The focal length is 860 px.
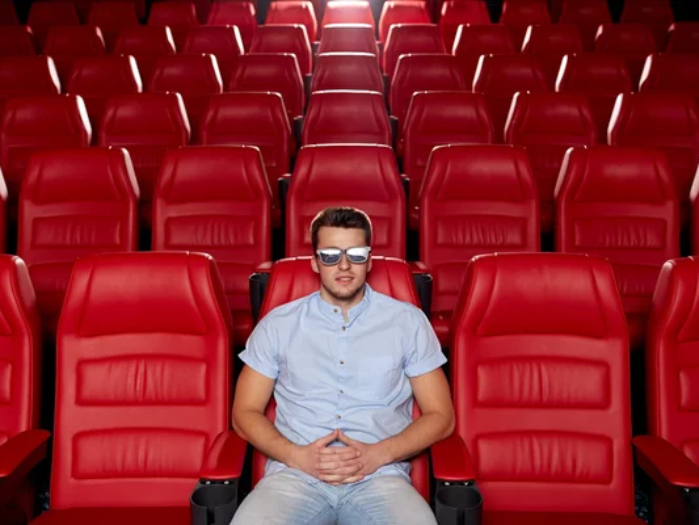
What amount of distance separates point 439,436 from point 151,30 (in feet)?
16.3

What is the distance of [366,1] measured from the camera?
7626mm

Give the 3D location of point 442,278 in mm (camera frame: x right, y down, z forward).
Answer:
(323, 57, 2972)

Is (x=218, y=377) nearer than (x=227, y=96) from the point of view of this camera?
Yes

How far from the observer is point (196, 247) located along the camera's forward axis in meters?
3.01

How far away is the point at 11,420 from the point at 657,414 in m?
1.45

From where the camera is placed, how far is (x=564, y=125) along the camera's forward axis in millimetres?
3986

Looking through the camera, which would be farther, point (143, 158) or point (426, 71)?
point (426, 71)

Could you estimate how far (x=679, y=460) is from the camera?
1.66 m

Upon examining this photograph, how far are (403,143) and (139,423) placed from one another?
249 centimetres

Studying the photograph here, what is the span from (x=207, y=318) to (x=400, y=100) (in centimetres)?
331

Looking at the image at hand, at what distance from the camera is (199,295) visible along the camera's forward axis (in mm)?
1904

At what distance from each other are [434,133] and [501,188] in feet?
3.50

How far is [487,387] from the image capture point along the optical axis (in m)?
1.91

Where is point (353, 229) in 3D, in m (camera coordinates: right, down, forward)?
(0.01, -0.07, 1.82)

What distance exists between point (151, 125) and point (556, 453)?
2695mm

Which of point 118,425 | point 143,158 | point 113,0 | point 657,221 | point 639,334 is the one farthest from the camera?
point 113,0

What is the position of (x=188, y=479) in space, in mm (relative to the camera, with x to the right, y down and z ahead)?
(-353, 475, 1874)

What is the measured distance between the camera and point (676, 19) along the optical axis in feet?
25.2

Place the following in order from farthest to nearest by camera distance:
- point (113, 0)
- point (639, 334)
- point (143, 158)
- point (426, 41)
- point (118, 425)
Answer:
point (113, 0), point (426, 41), point (143, 158), point (639, 334), point (118, 425)

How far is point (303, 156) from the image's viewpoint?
305 cm

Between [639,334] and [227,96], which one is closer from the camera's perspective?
[639,334]

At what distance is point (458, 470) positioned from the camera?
1.58 metres
